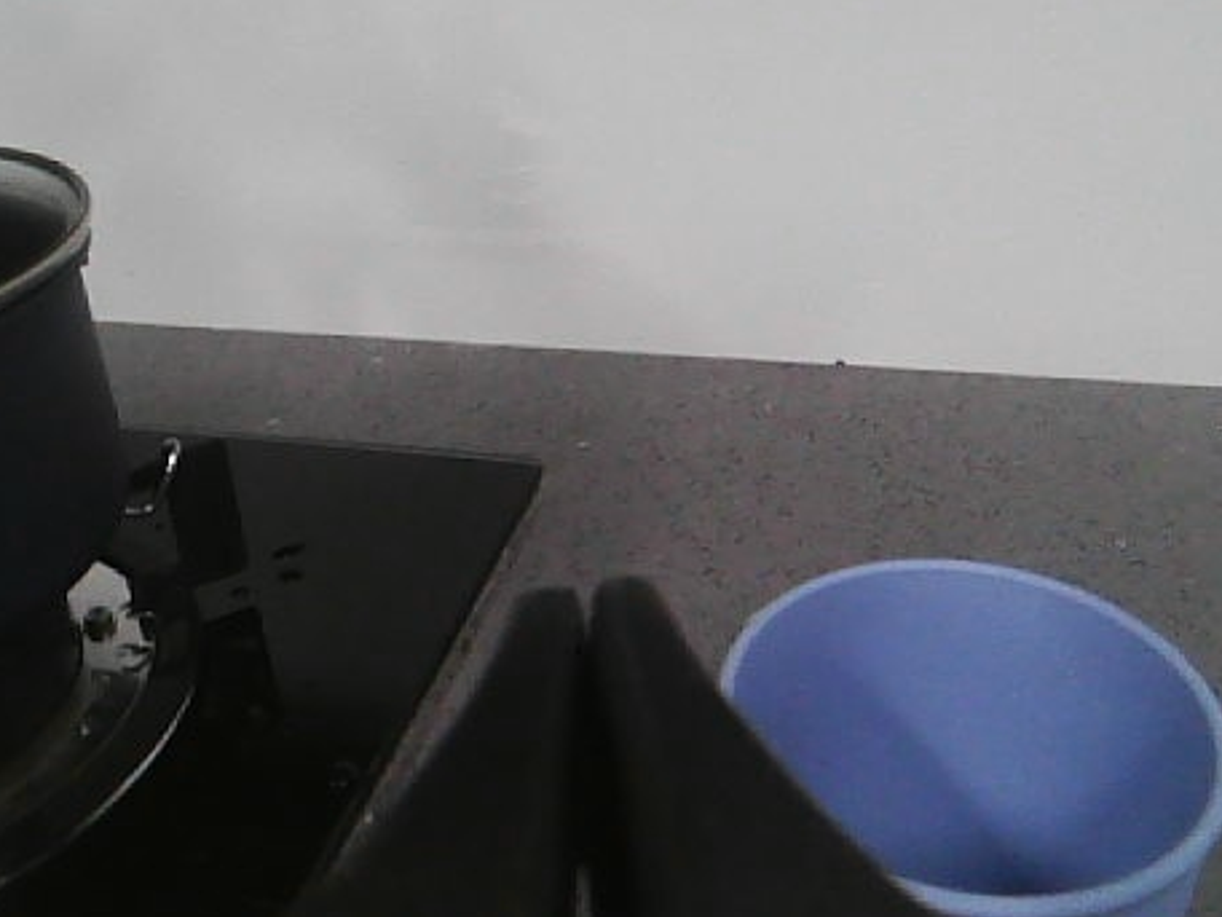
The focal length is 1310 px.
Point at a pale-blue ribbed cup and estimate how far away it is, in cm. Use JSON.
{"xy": [987, 770], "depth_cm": 26.1}
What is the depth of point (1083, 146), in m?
0.504
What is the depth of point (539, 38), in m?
0.529
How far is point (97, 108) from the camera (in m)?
0.592
